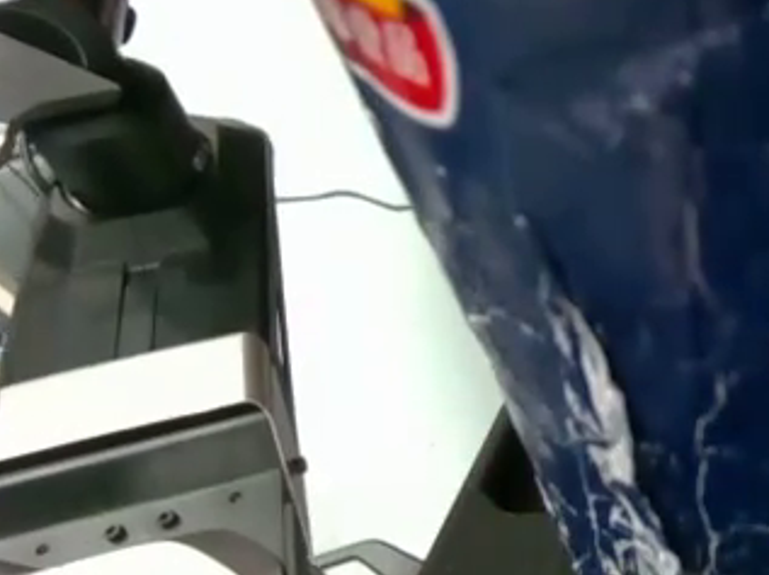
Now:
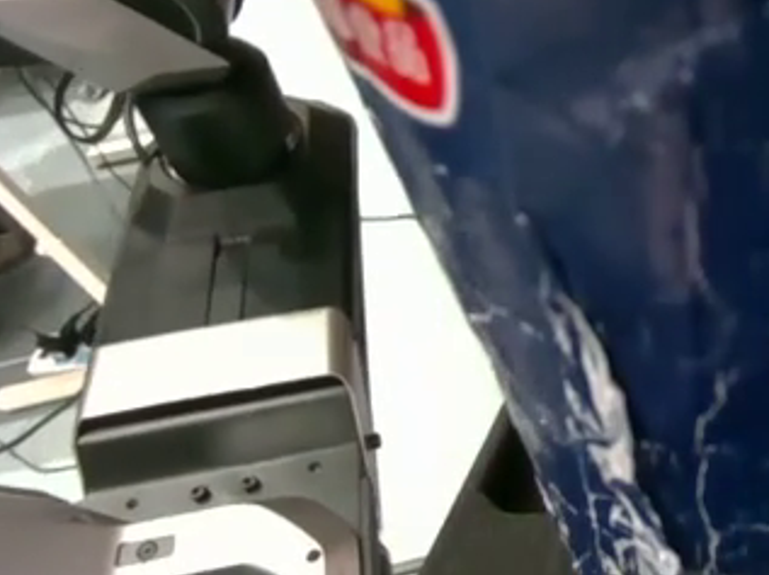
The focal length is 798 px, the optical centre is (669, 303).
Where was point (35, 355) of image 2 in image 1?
out of view
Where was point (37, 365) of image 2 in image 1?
out of view
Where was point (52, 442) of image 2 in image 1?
out of view
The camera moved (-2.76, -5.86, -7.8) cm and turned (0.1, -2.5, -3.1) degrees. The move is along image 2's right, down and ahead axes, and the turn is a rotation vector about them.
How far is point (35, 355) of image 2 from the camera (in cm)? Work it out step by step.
Same point in image 1: out of view, so can't triangulate
Depth ≈ 149.1 cm
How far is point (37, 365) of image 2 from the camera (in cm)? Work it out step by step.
Same point in image 1: out of view, so can't triangulate
Depth ≈ 147.6 cm
